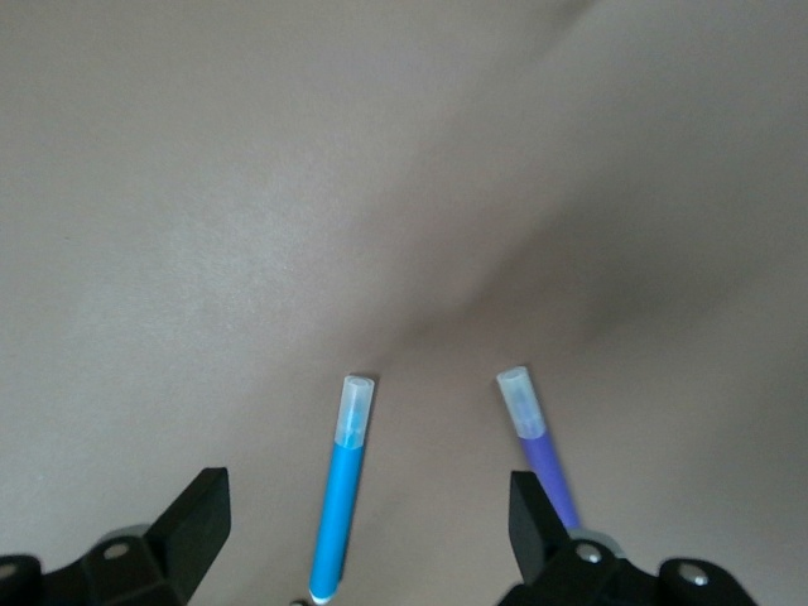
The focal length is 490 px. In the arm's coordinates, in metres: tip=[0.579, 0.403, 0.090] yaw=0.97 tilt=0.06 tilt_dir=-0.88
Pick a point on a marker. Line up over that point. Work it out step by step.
Marker: pixel (357, 388)
Spot straight below the gripper: (387, 387)
Gap right in the image ≈ -0.014 m
Gap up in the image ≈ 0.003 m
Image right, in the arm's axes = (cos(yaw), sin(yaw)) = (cos(0.97), sin(0.97)) = (0.565, 0.825)
Image up, in the arm's axes = (-sin(yaw), cos(yaw)) = (-0.825, 0.565)
Move = gap right × image right + gap up × image up = -0.014 × (0.565, 0.825) + 0.003 × (-0.825, 0.565) = (-0.010, -0.010) m
Target = tip + move = (0.579, 0.403) + (-0.010, -0.010) = (0.569, 0.393) m
Distance to move = √((-0.010)² + (-0.010)²) = 0.014 m
Already lined up (within 0.02 m)? 0.014 < 0.02, so yes
